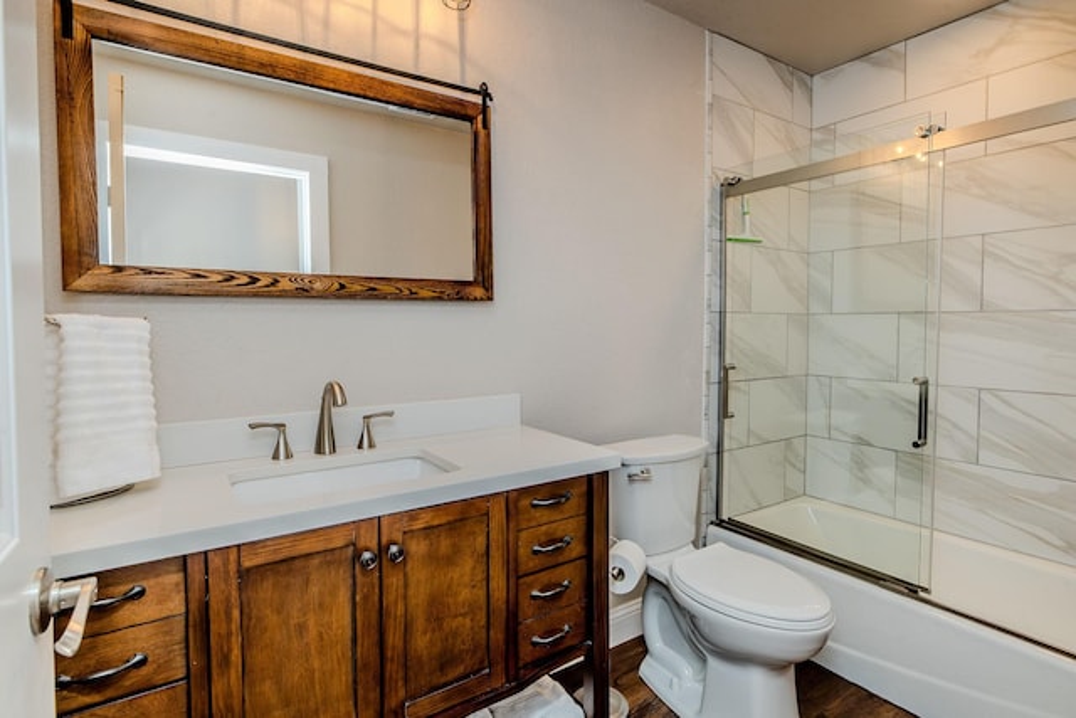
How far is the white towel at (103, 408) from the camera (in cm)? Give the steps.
Edges: (101, 315), (107, 493)
Physical span: about 35.8 cm
Apparent span = sqrt((107 - 101)^2 + (493 - 315)^2) = 178 px
Focal length: about 560 px
Distance = focal length * physical span / apparent span = 560 * 35.8 / 178 = 112.6 cm
